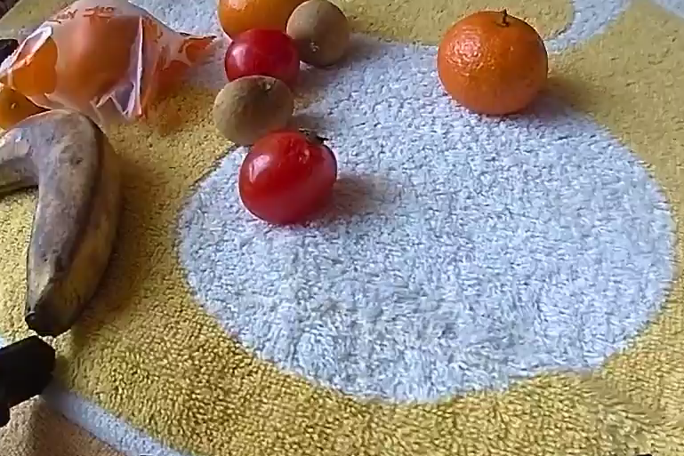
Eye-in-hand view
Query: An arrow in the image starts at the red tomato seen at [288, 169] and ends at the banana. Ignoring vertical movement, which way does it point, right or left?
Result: Left.
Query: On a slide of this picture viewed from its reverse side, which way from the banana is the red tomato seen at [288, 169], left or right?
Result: Left.
